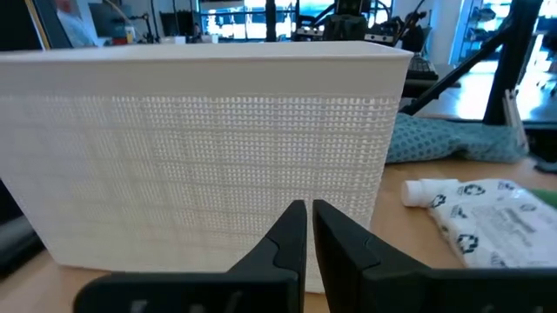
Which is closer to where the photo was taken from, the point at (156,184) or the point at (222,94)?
the point at (222,94)
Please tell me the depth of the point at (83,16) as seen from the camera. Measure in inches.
132 inches
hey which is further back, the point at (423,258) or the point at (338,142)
the point at (423,258)
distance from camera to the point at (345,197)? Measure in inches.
8 inches
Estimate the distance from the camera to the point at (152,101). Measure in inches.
8 inches
